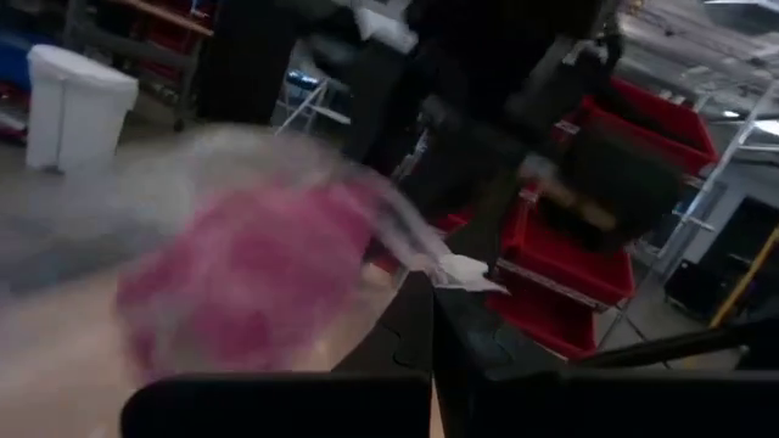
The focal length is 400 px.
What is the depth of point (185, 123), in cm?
390.1
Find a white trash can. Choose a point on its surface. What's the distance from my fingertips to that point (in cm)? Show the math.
Where the fingertips would meet: pixel (428, 291), depth ≈ 11.0 cm
White trash can: pixel (85, 93), depth ≈ 193.8 cm
Ahead = object depth - fingertip depth = 193.8 - 11.0 = 182.8 cm
Right of the fingertips ≈ -153.4 cm
Down from the fingertips ≈ -66.3 cm
Distance = sqrt(ahead^2 + right^2 + down^2) = sqrt(182.8^2 + (-153.4)^2 + (-66.3)^2) = 247.7 cm
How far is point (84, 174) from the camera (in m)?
2.14
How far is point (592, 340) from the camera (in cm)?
180.4
